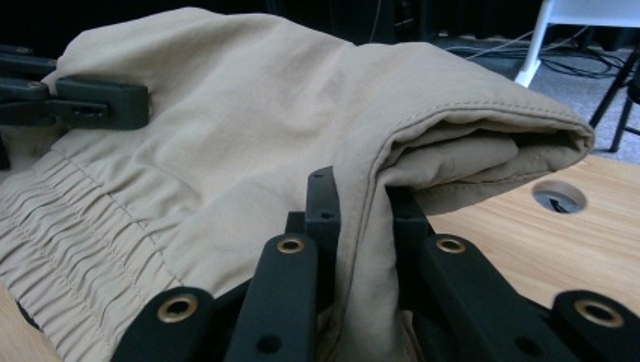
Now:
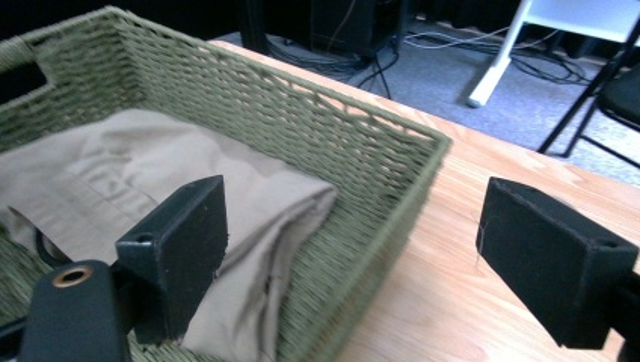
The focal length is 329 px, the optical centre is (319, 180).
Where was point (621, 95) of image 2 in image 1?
out of view
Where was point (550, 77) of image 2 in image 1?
[586, 73]
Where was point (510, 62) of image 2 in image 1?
[541, 64]
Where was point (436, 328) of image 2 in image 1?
hidden
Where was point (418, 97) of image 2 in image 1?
hidden
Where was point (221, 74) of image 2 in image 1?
hidden
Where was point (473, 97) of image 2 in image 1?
hidden
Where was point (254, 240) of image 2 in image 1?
hidden
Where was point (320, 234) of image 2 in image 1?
hidden
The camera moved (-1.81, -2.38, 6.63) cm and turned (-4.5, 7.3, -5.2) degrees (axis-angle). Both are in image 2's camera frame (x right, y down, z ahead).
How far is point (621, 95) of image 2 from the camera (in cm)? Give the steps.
In image 1: out of view, so can't triangulate
Depth by eye ≈ 75.4 cm
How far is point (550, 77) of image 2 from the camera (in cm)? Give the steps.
In image 1: (586, 73)
Lens distortion: small
Without the rotation = (586, 73) rotated by (4.5, -7.3, 5.2) degrees = (537, 76)
Disparity in x = 537 - 550 = -13 px
Pixels from centre = 537 - 319 = 218 px
Depth = (focal length * move right - pixels from centre * move ahead) / disparity = (329 * (-1.81) - 218 * 6.63) / (-13) = (-595.49 - 1445.34) / (-13) = -2040.83 / (-13) = 157.0 cm
